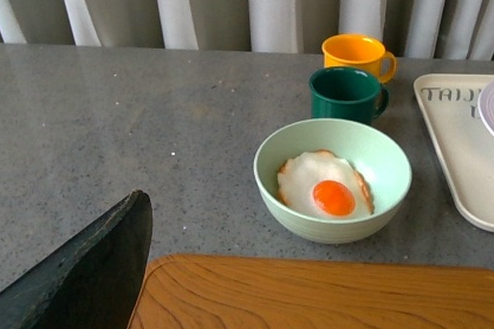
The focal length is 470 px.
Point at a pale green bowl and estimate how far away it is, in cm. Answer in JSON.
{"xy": [378, 157], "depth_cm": 43.3}
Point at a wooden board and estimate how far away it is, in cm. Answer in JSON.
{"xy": [218, 320], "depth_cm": 32.1}
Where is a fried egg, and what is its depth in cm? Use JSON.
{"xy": [320, 185], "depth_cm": 41.5}
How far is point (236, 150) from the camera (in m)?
0.499
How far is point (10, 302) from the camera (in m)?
0.066
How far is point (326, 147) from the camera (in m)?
0.455
